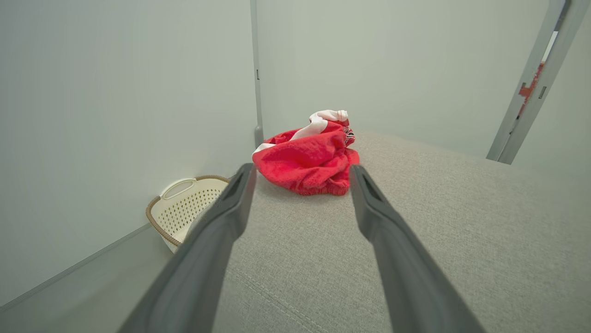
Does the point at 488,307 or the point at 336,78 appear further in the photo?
the point at 336,78

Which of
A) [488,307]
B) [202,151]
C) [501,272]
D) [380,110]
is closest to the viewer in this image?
[488,307]

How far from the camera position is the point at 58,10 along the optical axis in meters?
0.399

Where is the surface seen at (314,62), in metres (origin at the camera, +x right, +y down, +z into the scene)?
(0.081, -0.399, 0.932)

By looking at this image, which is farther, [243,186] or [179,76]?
[179,76]

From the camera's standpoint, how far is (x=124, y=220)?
0.624 metres

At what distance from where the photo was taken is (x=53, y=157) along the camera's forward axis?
1.511ft

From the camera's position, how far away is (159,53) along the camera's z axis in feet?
1.883

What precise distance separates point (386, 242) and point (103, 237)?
0.776 meters

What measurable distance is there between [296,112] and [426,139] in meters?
0.563

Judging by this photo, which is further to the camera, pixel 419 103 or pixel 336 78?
pixel 336 78

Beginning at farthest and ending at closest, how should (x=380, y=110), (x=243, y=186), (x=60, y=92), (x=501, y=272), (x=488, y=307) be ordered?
(x=380, y=110) > (x=60, y=92) > (x=501, y=272) > (x=488, y=307) > (x=243, y=186)

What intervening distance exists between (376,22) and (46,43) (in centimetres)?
87.4

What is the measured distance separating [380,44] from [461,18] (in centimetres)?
23.8

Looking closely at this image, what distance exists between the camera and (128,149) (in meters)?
0.580

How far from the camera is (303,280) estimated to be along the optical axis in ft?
0.821

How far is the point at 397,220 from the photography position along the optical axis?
0.077 metres

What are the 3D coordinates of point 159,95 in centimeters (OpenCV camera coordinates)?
(-36.7, -17.3, 60.3)

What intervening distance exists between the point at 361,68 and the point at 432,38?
0.792 feet

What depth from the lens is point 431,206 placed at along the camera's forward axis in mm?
327

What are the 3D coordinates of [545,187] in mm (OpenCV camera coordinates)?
(437, 50, 369)

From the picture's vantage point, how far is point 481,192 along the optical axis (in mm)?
353

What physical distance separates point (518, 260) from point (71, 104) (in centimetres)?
80.3
